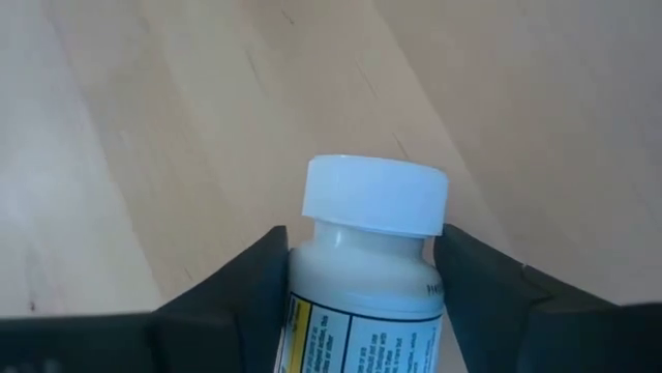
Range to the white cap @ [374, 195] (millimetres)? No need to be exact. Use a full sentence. The white cap @ [374, 195] lies at roughly 85 mm from the camera.
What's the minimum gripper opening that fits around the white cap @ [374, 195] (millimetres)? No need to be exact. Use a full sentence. For the white cap @ [374, 195], the width is 19 mm.
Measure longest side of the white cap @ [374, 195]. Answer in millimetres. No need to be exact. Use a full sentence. The estimate for the length of the white cap @ [374, 195] is 40 mm.
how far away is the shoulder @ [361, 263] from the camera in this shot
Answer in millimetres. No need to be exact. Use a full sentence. From where the picture was taken, the shoulder @ [361, 263] is about 85 mm away.
